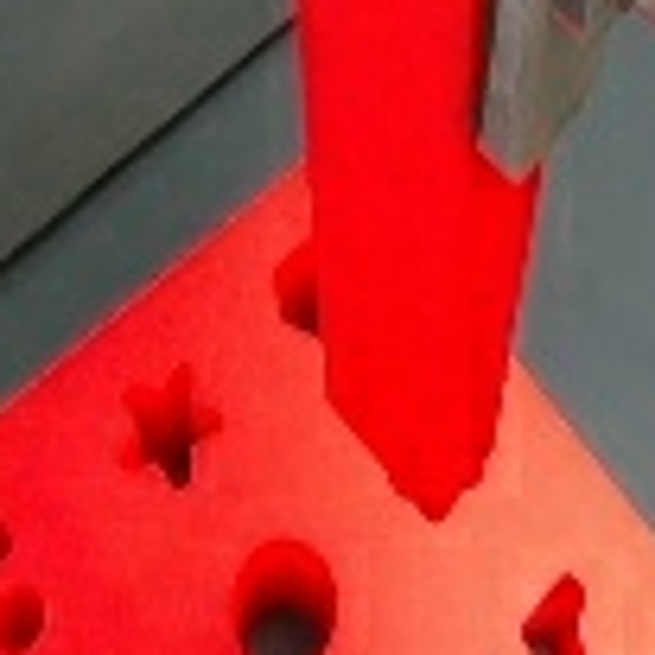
The distance from the camera to pixel (340, 480) comes out to 353 millimeters.
Measured from the camera, pixel (155, 384) is 365 millimeters away.
The distance from the camera to pixel (575, 410) is 422 millimeters.
The camera is separated from pixel (626, 530) by 348 millimeters.
Of the two, pixel (391, 282) and pixel (98, 66), the farther is pixel (98, 66).
The vector from pixel (98, 66) to pixel (391, 282) has a length of 303 millimeters.
In camera coordinates, pixel (556, 263) has a depth of 450 millimeters.
